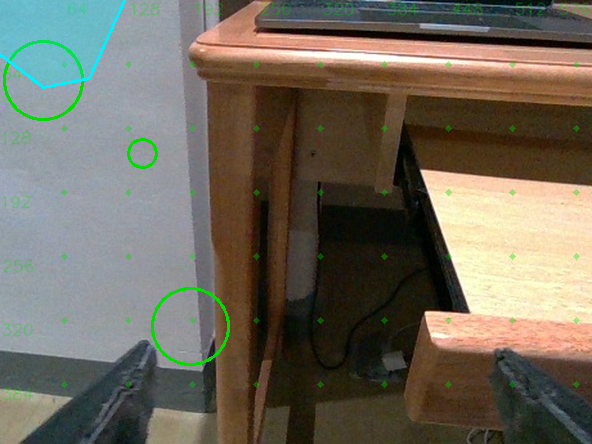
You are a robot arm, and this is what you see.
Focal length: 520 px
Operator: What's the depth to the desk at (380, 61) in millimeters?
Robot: Approximately 339 millimeters.
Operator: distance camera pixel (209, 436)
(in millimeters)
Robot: 881 millimeters or so.
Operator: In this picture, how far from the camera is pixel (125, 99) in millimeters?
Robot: It's roughly 671 millimeters from the lens.
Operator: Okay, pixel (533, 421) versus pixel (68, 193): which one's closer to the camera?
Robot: Pixel (533, 421) is nearer the lens.
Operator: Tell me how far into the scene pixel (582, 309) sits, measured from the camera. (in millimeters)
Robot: About 239 millimeters from the camera.
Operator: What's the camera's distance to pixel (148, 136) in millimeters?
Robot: The camera is 693 millimeters from pixel (148, 136).
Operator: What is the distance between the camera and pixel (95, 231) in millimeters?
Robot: About 765 millimeters from the camera.
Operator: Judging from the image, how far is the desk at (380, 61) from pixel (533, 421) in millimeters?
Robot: Roughly 289 millimeters in a straight line.
